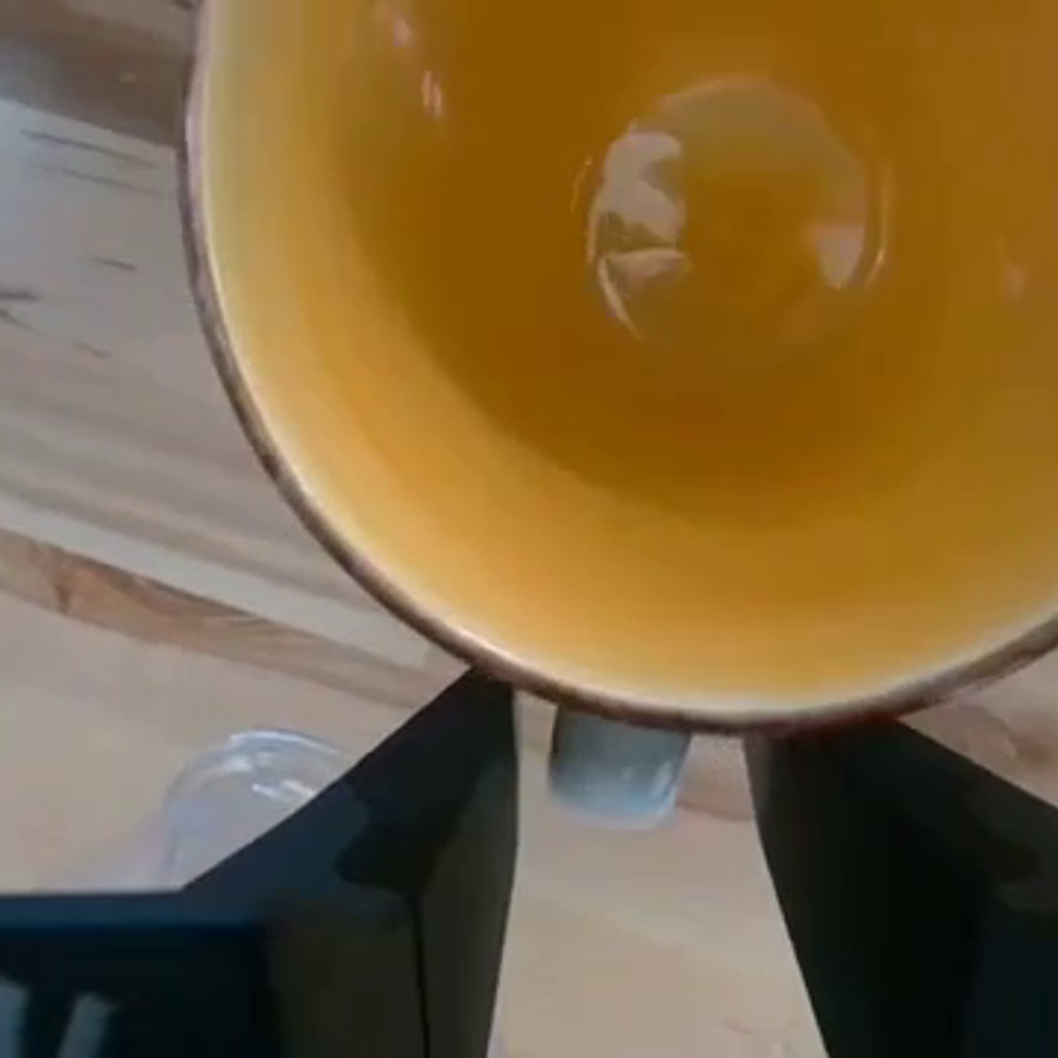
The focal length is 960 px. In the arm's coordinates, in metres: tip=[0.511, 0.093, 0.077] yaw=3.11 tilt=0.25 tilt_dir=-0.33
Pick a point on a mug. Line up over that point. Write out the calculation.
Mug: at (774, 321)
Going straight down, the gripper lands at: (702, 517)
Offset right in the image: about 0.011 m
Offset up in the image: about 0.037 m
Image right, in the arm's axes = (cos(yaw), sin(yaw)) = (cos(3.11), sin(3.11)) = (-1.000, 0.032)
Image up, in the arm's axes = (-sin(yaw), cos(yaw)) = (-0.032, -1.000)
Move = offset right * image right + offset up * image up = 0.011 * (-1.000, 0.032) + 0.037 * (-0.032, -1.000) = (-0.012, -0.037) m
Target = tip + move = (0.511, 0.093) + (-0.012, -0.037) = (0.499, 0.056) m
Distance to move = sqrt((-0.012)^2 + (-0.037)^2) = 0.039 m
Lined up to begin with (within 0.02 m)? 0.039 >= 0.02, so no
